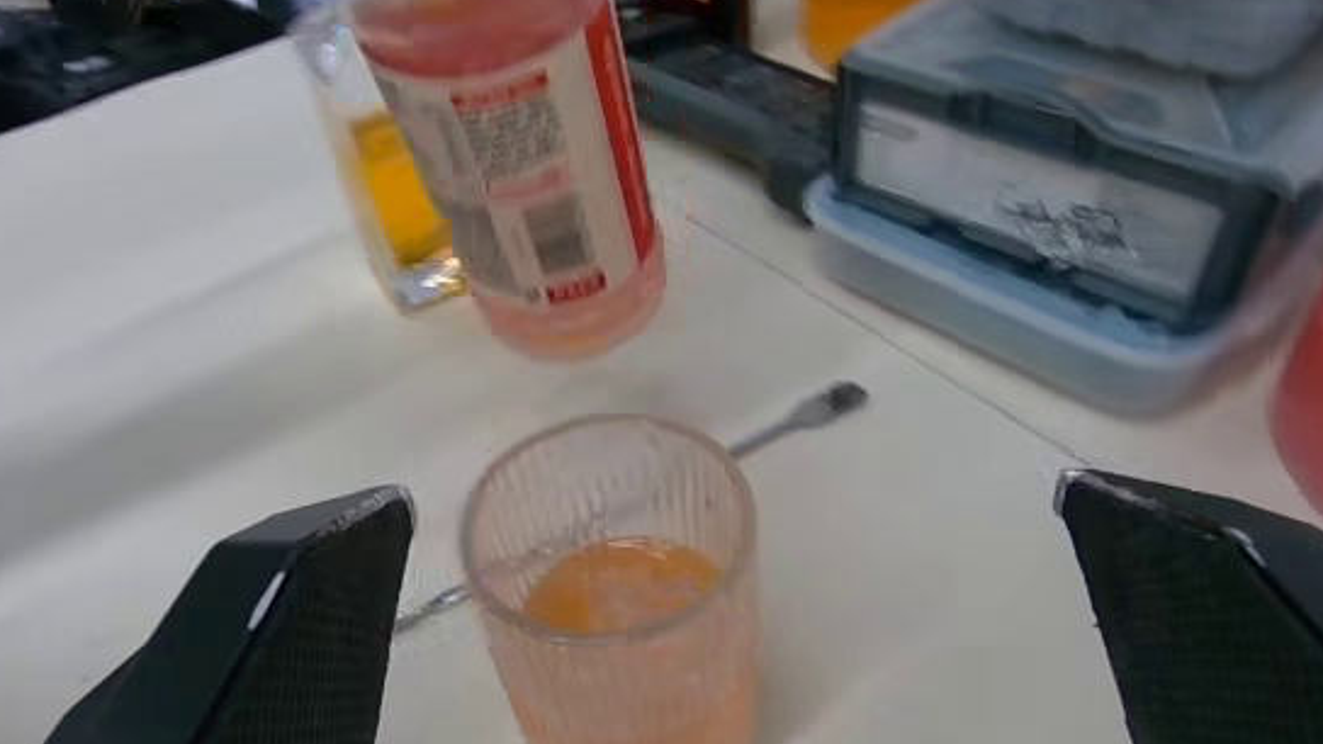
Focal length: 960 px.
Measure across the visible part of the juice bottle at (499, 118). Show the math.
True size ≈ 6.1 cm
Opposite edges: (407, 136), (629, 95)
Size in pixels = √((629 - 407)² + (136 - 95)²) = 226 px
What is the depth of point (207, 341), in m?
0.42
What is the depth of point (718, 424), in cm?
37.0
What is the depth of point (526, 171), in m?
0.25
